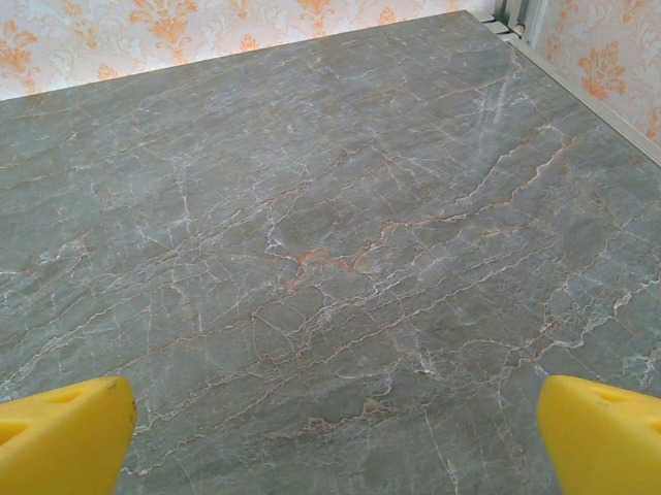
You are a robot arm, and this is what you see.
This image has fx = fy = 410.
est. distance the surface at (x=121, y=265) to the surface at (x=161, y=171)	79 mm
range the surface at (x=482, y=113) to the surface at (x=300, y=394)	223 mm
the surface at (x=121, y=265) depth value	221 mm
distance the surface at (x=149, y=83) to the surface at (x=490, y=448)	375 mm
